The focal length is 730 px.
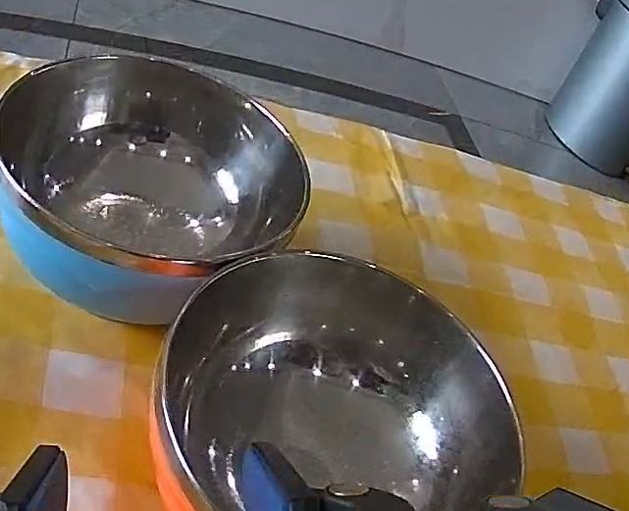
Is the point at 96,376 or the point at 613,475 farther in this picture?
the point at 613,475

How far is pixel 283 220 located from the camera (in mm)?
273

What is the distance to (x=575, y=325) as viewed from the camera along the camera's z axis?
412 millimetres

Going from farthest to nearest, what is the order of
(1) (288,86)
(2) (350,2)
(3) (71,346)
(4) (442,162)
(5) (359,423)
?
(2) (350,2)
(1) (288,86)
(4) (442,162)
(3) (71,346)
(5) (359,423)

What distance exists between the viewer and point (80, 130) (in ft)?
0.94

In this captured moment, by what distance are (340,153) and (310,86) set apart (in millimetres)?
898

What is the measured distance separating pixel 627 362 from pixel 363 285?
0.23 metres

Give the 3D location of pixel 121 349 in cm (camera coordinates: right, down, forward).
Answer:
(-7.5, 3.7, 27.9)

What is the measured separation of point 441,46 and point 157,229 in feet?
4.48

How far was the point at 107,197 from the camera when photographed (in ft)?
0.94

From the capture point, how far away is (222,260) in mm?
236

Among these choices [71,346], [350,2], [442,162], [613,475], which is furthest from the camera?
[350,2]

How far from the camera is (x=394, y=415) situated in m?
0.25

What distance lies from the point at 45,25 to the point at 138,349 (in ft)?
3.38

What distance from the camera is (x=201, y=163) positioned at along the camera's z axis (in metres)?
0.31

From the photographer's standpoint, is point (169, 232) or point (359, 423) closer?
point (359, 423)

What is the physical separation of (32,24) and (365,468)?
112.2 cm

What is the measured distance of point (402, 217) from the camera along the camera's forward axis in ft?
1.36

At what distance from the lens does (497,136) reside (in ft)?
4.77

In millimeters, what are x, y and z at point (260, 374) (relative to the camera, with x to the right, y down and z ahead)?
(-18, 39, 242)

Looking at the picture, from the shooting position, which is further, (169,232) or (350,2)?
(350,2)

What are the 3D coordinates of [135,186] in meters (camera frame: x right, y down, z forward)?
(-0.073, -0.029, 0.295)

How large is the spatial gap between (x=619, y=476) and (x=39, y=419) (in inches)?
11.05
